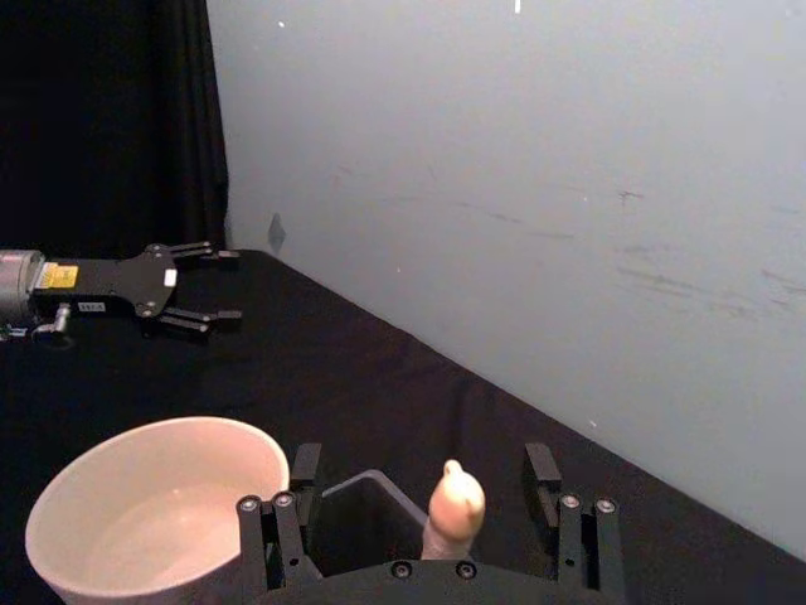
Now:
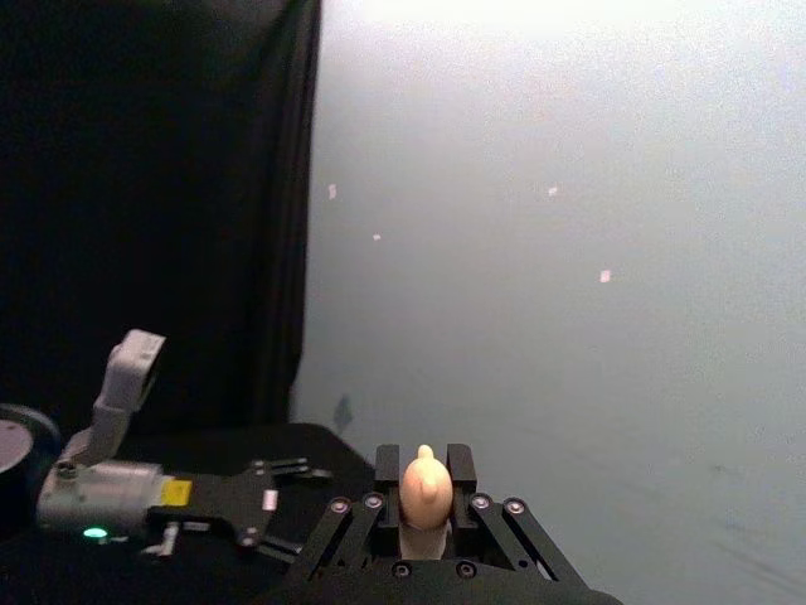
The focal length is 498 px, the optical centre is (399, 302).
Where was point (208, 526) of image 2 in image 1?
[103, 305]
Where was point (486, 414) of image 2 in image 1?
[409, 196]
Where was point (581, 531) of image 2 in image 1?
[502, 290]
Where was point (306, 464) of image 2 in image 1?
[210, 247]
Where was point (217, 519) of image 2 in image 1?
[111, 297]
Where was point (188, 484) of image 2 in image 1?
[74, 269]
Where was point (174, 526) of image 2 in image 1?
[65, 307]
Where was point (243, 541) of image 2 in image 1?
[142, 313]
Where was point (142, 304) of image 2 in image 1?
[30, 134]
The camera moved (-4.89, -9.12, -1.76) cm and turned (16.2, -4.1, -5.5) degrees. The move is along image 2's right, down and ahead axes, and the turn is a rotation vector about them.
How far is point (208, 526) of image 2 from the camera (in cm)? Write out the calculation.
Same point in image 1: (103, 305)
Lens distortion: small
Without the rotation = (103, 305) rotated by (-16.2, 4.1, 5.5) degrees = (135, 419)
Disparity in y = 419 - 526 = -107 px
Pixels from centre = 419 - 302 = 117 px
Depth = (focal length * move down - pixels from centre * move ahead) / disparity = (498 * (-9.12) - 117 * (-1.76)) / (-107) = (-4541.76 - (-205.92)) / (-107) = -4335.84 / (-107) = 40.5 cm
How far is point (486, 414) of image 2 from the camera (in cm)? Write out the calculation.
Same point in image 1: (409, 196)
Lens distortion: small
Without the rotation = (409, 196) rotated by (-16.2, 4.1, 5.5) degrees = (448, 341)
Disparity in y = 341 - 414 = -73 px
Pixels from centre = 341 - 302 = 39 px
Depth = (focal length * move down - pixels from centre * move ahead) / disparity = (498 * (-9.12) - 39 * (-1.76)) / (-73) = (-4541.76 - (-68.64)) / (-73) = -4473.12 / (-73) = 61.3 cm
